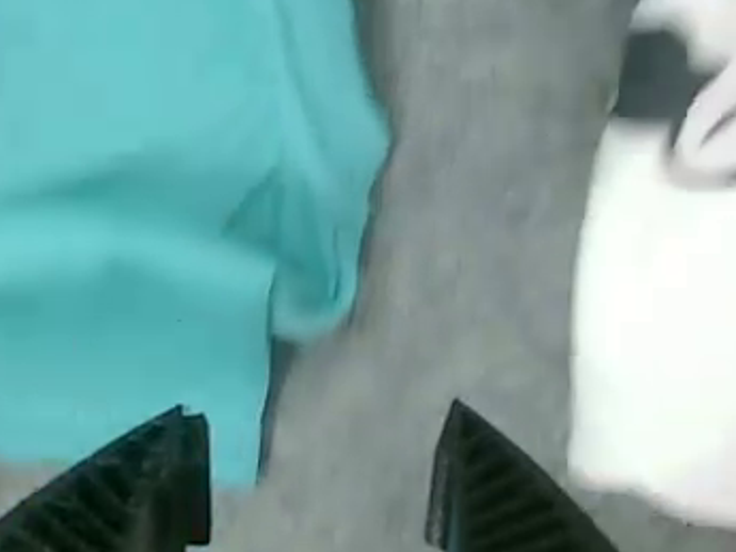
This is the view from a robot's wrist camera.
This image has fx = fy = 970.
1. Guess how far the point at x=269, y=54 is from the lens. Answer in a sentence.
The camera depth at the point at x=269, y=54 is 20.2 centimetres.
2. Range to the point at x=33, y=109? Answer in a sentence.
In this image, the depth of the point at x=33, y=109 is roughly 20.3 centimetres.
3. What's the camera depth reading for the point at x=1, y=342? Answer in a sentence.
As far as I can tell, the point at x=1, y=342 is 22.1 centimetres from the camera.
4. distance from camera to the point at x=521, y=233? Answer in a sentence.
The point at x=521, y=233 sits 21.9 centimetres from the camera.
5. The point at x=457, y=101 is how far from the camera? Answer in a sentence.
As far as I can tell, the point at x=457, y=101 is 20.8 centimetres from the camera.
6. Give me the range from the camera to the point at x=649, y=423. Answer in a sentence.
From the viewpoint of this photo, the point at x=649, y=423 is 21.0 centimetres away.
